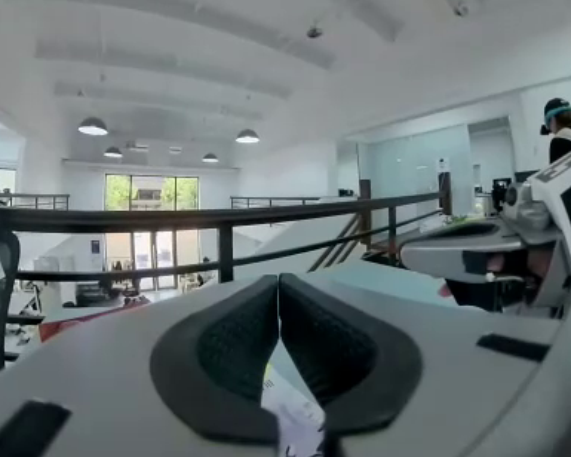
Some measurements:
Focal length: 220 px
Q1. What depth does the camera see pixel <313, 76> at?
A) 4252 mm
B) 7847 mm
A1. A

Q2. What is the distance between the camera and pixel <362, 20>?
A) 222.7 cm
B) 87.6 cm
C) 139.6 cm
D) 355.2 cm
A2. A

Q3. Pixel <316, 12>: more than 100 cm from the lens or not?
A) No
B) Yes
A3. B

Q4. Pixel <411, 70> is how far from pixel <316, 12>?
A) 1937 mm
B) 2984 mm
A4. A

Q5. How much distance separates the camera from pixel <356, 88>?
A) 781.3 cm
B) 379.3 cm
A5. B

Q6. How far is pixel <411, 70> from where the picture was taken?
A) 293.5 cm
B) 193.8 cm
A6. A

